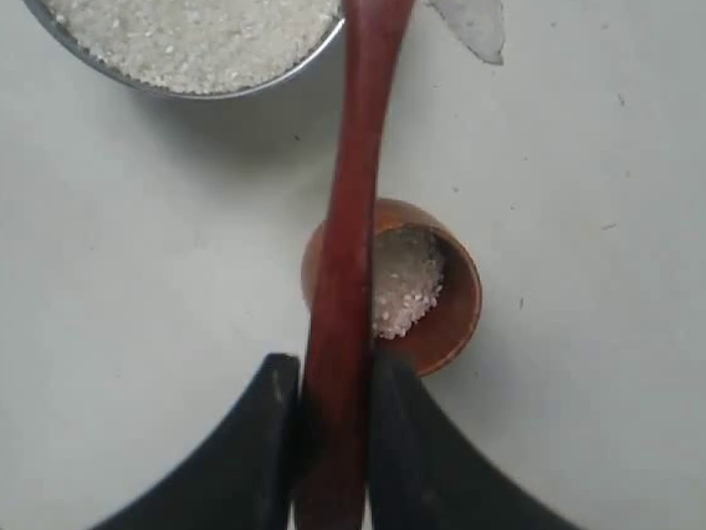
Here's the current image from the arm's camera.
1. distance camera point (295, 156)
Approximately 12.0 in.
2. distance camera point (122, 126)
Approximately 11.2 in.
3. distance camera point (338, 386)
Approximately 4.3 in.
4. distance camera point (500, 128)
Approximately 12.9 in.
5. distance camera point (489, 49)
Approximately 12.4 in.
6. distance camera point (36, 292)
Approximately 11.4 in.
